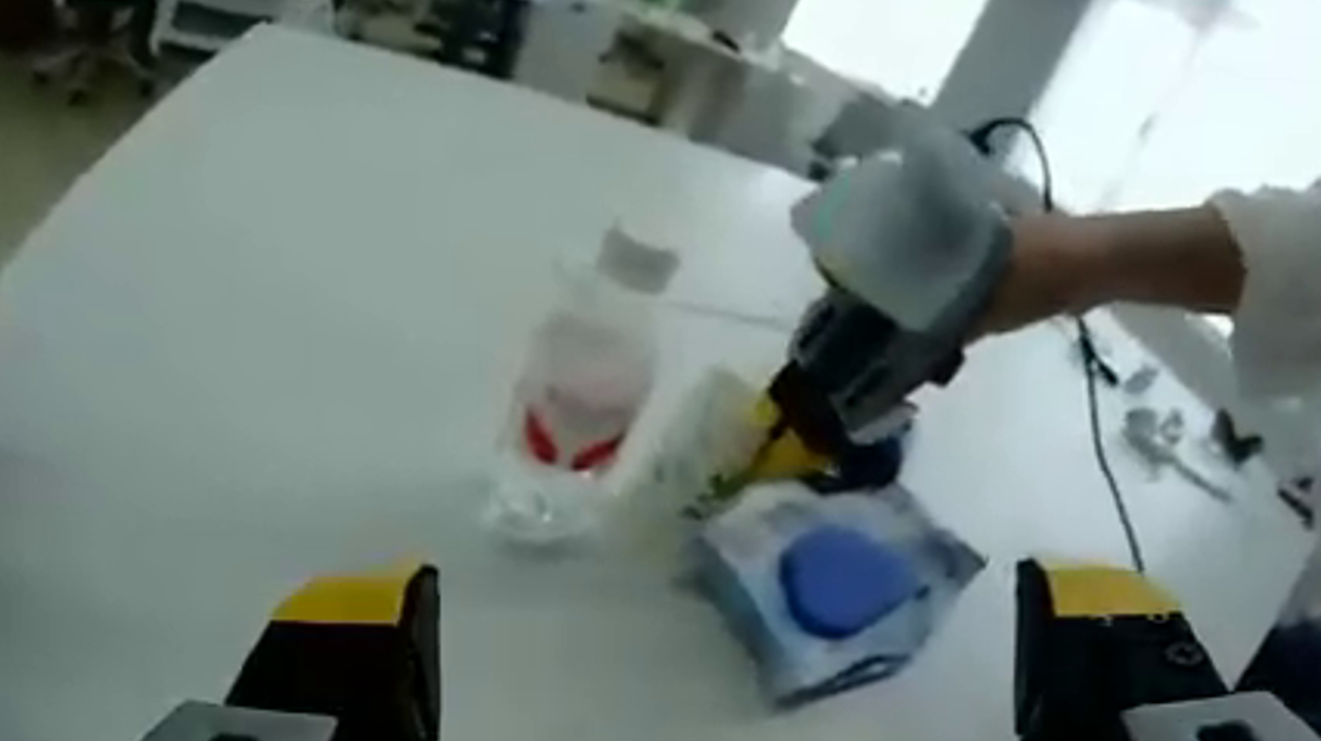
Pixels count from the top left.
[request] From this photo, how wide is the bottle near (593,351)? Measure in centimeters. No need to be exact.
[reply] 5cm.
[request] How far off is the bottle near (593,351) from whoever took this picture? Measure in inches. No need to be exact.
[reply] 11in.
